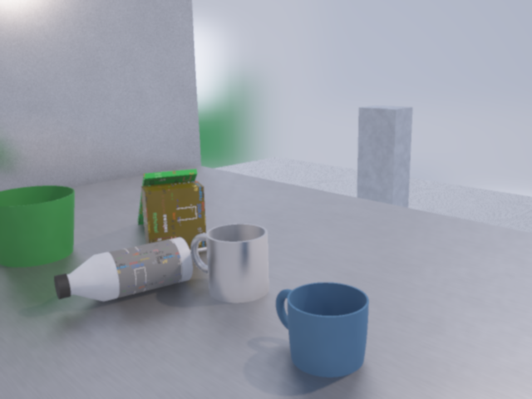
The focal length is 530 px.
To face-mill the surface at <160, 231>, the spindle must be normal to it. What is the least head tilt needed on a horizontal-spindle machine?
around 0 deg

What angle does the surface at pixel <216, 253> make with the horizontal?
around 90 deg

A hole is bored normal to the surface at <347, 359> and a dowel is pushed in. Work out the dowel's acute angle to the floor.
around 5 deg

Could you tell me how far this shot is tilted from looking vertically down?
around 76 deg

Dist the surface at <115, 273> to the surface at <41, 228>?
around 20.7 cm

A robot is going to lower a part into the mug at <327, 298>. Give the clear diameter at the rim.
around 7.7 cm

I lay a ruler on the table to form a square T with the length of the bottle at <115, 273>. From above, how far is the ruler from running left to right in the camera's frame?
around 58 deg

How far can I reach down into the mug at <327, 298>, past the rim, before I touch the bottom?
around 6.2 cm

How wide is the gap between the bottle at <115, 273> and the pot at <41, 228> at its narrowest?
around 14.9 cm

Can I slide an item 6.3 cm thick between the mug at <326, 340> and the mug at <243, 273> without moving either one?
yes

